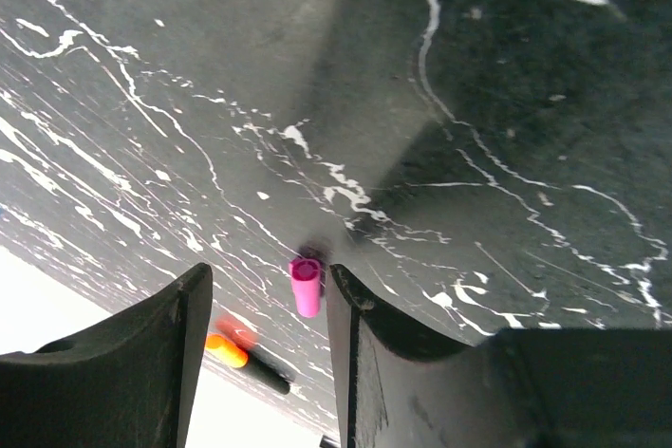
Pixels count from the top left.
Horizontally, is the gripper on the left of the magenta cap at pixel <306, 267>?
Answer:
Yep
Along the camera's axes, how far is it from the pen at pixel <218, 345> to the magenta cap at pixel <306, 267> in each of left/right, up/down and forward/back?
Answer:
6.7 cm right, 8.7 cm up and 18.8 cm back
